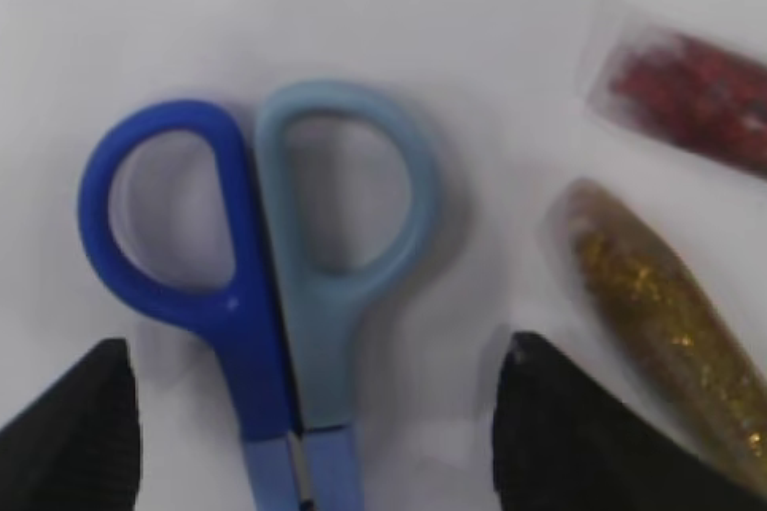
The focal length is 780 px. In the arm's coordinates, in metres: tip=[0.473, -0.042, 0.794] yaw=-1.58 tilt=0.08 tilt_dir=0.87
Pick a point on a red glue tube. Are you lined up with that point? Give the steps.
Red glue tube: pixel (723, 105)
Spot straight below the gripper: (312, 358)
Gap right in the picture ≈ 0.055 m
Gap up in the picture ≈ 0.042 m
Picture right, in the arm's axes = (cos(yaw), sin(yaw)) = (cos(-1.58), sin(-1.58)) = (-0.009, -1.000)
Picture up, in the arm's axes = (-sin(yaw), cos(yaw)) = (1.000, -0.009)
Move = gap right × picture right + gap up × picture up = 0.055 × (-0.009, -1.000) + 0.042 × (1.000, -0.009) = (0.042, -0.055) m
Target = tip + move = (0.473, -0.042) + (0.042, -0.055) = (0.515, -0.097) m
Length of the move = √(0.042² + (-0.055)²) = 0.069 m
Lined up (within 0.02 m)? 0.069 ≥ 0.02, so no
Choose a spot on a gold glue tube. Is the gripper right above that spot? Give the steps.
Gold glue tube: pixel (683, 352)
Spot straight below the gripper: (312, 358)
Gap right in the picture ≈ 0.054 m
Gap up in the picture ≈ 0.006 m
Picture right, in the arm's axes = (cos(yaw), sin(yaw)) = (cos(-1.58), sin(-1.58)) = (-0.009, -1.000)
Picture up, in the arm's axes = (-sin(yaw), cos(yaw)) = (1.000, -0.009)
Move = gap right × picture right + gap up × picture up = 0.054 × (-0.009, -1.000) + 0.006 × (1.000, -0.009) = (0.006, -0.054) m
Target = tip + move = (0.473, -0.042) + (0.006, -0.054) = (0.479, -0.096) m
Length of the move = √(0.006² + (-0.054)²) = 0.054 m
Lined up (within 0.02 m)? 0.054 ≥ 0.02, so no
